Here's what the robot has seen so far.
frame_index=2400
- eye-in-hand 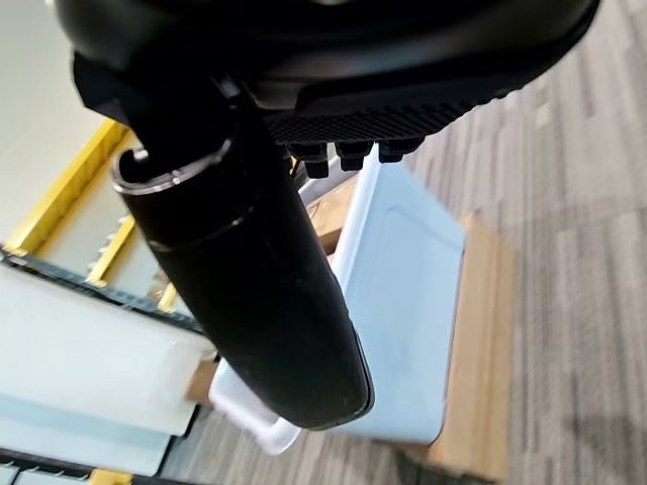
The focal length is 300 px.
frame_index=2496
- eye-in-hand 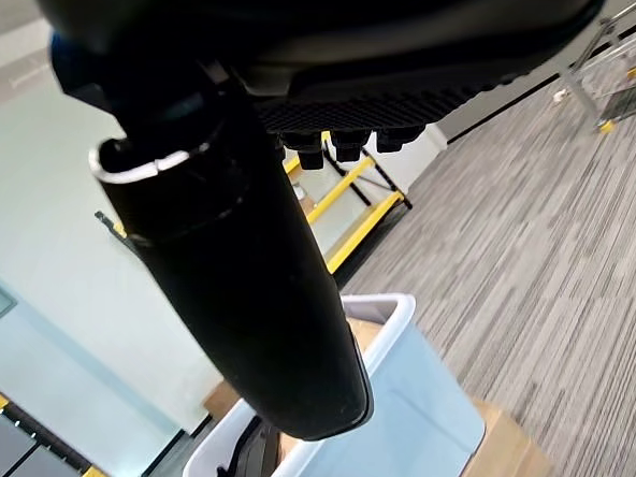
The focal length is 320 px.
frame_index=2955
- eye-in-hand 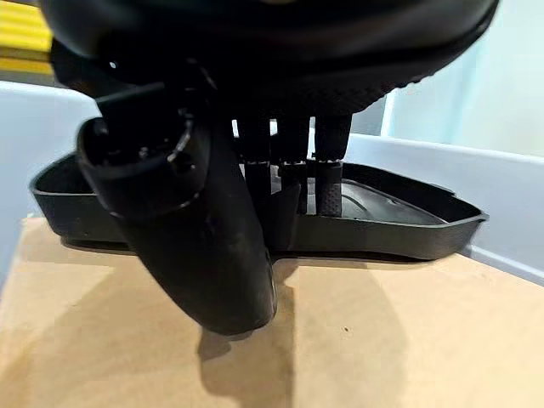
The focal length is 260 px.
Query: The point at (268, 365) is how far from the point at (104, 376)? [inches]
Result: 1.9 inches
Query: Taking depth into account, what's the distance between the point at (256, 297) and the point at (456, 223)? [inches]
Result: 5.1 inches
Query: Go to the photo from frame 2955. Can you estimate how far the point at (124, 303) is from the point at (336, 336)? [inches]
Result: 3.3 inches
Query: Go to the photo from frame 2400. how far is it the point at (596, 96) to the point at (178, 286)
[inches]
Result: 43.2 inches
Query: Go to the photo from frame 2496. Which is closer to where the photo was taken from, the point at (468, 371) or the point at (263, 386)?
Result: the point at (263, 386)
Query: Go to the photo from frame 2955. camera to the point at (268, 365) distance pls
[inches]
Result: 3.2 inches
